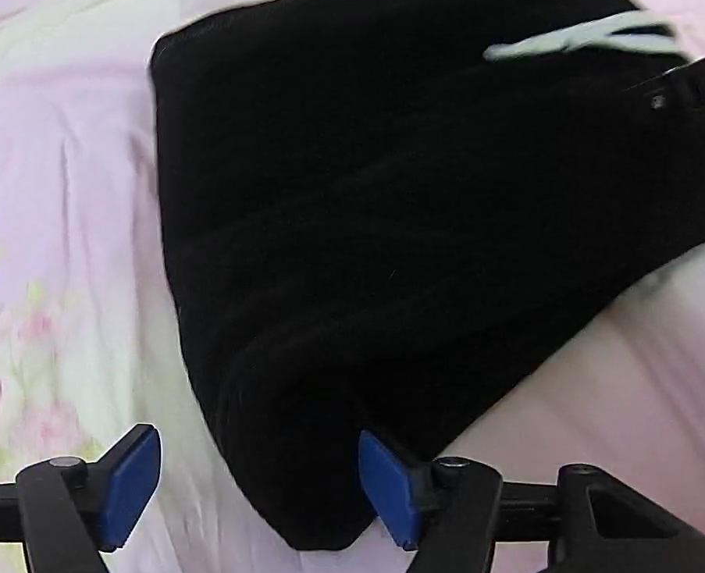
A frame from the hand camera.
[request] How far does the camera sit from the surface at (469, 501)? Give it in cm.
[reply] The distance between the lens and the surface at (469, 501) is 9 centimetres.
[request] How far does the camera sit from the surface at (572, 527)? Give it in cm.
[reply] The distance between the lens and the surface at (572, 527) is 8 centimetres.
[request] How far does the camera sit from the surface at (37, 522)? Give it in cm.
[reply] The distance between the lens and the surface at (37, 522) is 7 centimetres.
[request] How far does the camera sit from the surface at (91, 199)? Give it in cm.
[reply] The distance between the lens and the surface at (91, 199) is 31 centimetres.
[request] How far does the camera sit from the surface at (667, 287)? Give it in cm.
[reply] The distance between the lens and the surface at (667, 287) is 26 centimetres.
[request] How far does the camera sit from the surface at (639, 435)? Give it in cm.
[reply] The distance between the lens and the surface at (639, 435) is 21 centimetres.
